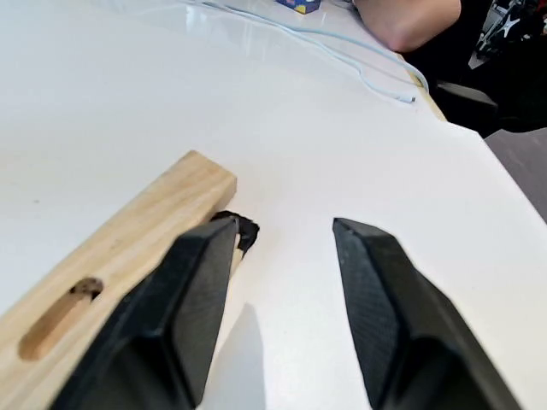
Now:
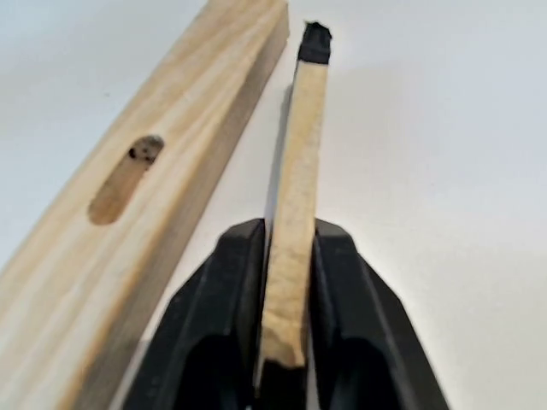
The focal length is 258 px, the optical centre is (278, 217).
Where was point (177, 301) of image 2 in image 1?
on the gripper
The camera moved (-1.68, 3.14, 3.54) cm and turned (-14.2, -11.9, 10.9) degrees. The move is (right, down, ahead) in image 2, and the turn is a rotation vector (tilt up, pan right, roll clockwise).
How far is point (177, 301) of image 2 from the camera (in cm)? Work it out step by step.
Same point in image 1: it moves with the camera, so can't triangulate
Depth by eye ≈ 6.4 cm
